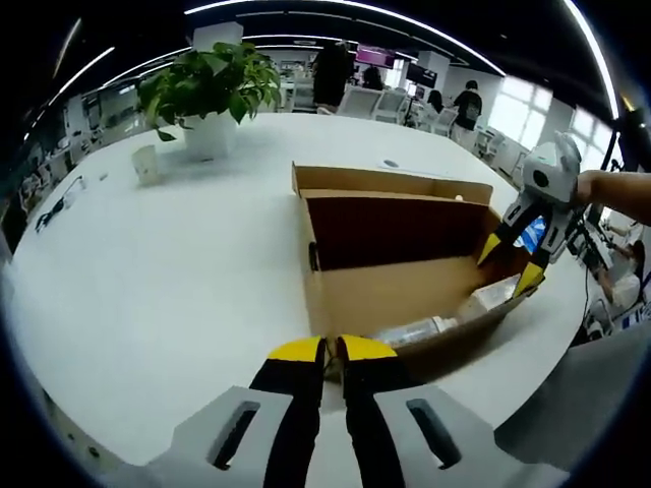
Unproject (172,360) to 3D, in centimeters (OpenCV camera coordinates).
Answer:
(-16.3, 12.1, 14.7)

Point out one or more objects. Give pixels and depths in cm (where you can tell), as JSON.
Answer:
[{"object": "potted plant", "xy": [210, 94], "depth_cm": 30.2}, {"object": "small white cup", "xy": [150, 165]}, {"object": "open brown cardboard shoe box", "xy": [377, 296], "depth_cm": 24.0}, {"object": "tube", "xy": [413, 331], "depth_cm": 18.3}, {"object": "carton", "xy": [494, 293], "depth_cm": 18.2}, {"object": "table", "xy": [153, 273], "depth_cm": 21.1}]

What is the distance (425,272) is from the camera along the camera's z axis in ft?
0.900

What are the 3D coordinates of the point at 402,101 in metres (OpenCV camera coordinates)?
(0.936, -1.891, 2.345)

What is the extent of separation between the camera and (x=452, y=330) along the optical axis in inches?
5.65

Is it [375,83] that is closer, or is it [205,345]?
[205,345]

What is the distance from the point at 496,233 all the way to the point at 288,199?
1.071 feet

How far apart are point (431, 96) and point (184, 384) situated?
3.623 meters

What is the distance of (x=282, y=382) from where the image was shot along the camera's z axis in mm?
64

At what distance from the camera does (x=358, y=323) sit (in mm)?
212

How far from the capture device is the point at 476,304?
18.0 cm

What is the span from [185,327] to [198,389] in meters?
0.070

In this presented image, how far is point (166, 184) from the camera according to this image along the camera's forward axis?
14.18 inches

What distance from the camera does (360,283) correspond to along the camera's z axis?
251 mm

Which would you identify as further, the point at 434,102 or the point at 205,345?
the point at 434,102

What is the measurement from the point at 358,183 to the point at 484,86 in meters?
6.376

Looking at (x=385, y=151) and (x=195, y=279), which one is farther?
(x=385, y=151)

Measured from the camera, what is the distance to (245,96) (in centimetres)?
35.4
